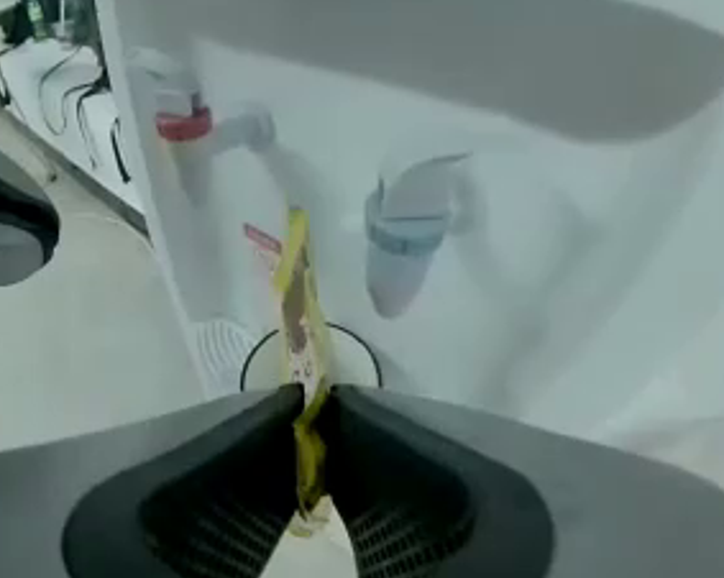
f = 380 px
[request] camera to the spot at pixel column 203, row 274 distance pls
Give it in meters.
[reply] 0.317
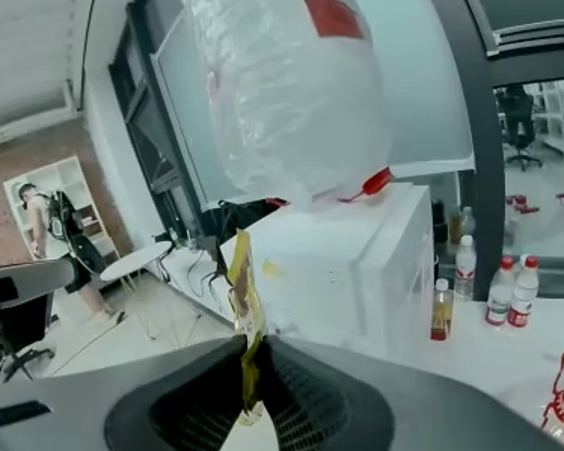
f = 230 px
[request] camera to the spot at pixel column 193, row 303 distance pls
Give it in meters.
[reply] 1.981
